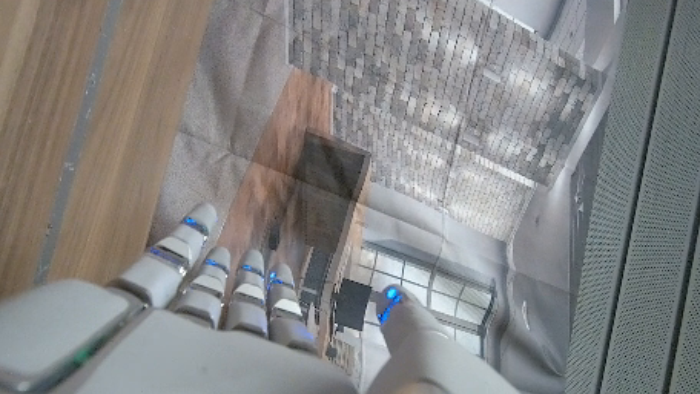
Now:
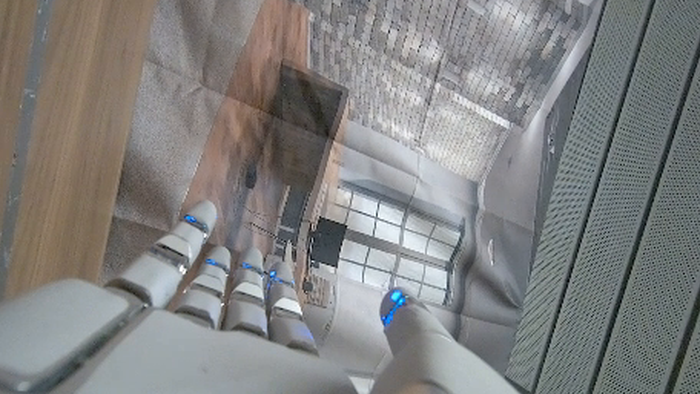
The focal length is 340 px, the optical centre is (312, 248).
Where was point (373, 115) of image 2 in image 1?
[396, 177]
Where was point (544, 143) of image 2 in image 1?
[571, 201]
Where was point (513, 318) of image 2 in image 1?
[556, 388]
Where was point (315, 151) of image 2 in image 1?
[338, 212]
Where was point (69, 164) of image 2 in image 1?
[100, 230]
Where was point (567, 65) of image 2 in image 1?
[587, 125]
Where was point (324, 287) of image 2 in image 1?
[349, 353]
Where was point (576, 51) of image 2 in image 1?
[595, 112]
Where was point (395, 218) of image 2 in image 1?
[421, 279]
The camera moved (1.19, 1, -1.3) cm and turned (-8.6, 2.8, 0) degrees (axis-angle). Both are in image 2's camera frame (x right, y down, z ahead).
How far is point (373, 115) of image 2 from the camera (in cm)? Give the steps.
Match in image 1: (396, 177)
Lens distortion: small, but non-square pixels can throw off triangulation
Estimated depth ≈ 60.0 cm
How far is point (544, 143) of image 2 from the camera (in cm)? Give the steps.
Match in image 1: (571, 201)
Lens distortion: small, but non-square pixels can throw off triangulation
Estimated depth ≈ 71.9 cm
